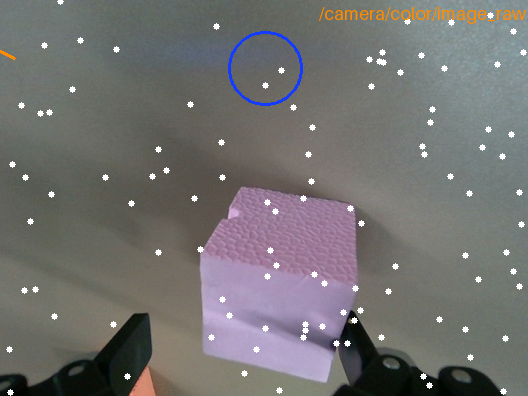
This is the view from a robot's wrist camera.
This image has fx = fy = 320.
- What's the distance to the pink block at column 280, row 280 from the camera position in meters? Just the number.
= 0.114
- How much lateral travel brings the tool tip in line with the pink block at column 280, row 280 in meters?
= right: 0.016
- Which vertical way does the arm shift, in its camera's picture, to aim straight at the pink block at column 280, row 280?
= up
